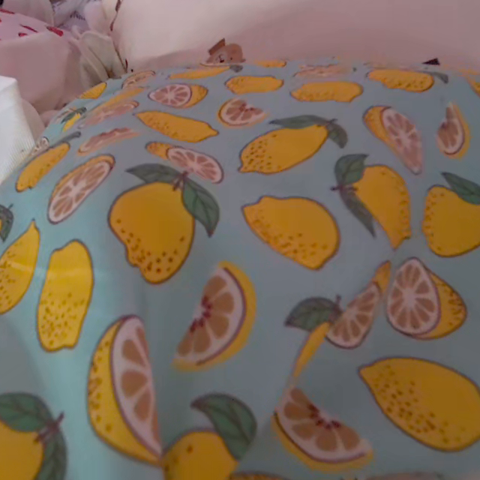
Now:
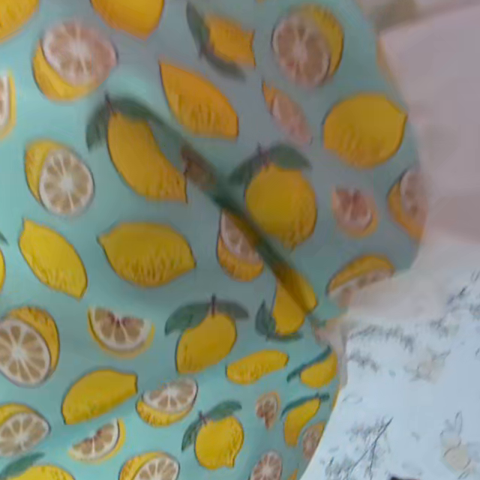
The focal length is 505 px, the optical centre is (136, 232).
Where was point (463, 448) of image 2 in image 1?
out of view
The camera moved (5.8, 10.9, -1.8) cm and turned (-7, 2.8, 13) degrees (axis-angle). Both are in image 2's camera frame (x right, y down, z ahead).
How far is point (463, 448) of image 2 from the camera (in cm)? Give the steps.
In image 1: out of view, so can't triangulate
Depth: about 28.6 cm
